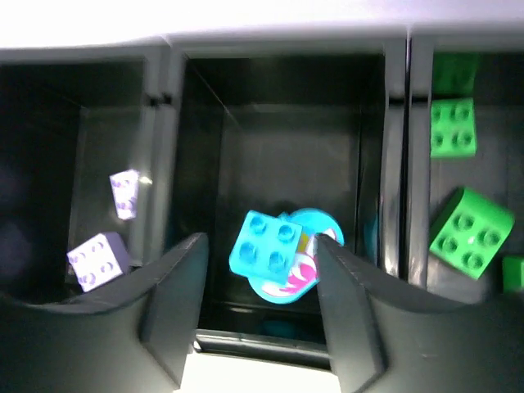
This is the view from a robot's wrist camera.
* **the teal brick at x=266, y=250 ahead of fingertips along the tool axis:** 1 cm
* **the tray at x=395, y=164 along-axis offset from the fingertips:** 2 cm
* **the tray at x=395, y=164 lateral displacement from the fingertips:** right by 6 cm
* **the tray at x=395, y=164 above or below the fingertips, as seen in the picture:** above
